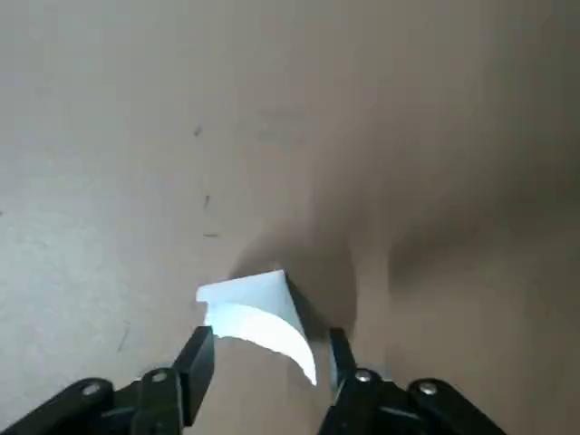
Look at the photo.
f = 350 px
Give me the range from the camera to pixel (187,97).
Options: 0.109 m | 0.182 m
0.182 m
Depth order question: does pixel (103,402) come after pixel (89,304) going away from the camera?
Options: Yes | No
No
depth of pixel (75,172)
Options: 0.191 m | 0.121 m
0.191 m
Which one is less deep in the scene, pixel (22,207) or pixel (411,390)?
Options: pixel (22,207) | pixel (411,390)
pixel (411,390)
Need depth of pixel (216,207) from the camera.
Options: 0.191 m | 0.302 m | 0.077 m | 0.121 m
0.191 m
